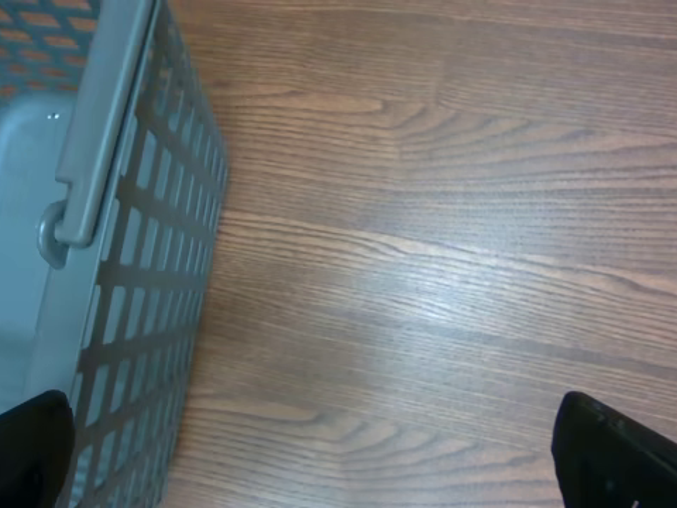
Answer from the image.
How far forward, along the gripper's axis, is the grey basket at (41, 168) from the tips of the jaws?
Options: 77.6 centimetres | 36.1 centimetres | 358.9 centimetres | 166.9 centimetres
36.1 centimetres
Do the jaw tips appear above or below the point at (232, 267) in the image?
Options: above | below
below
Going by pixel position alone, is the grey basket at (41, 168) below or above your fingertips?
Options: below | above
above
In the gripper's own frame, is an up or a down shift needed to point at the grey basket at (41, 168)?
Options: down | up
down
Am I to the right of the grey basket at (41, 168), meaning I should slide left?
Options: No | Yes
Yes
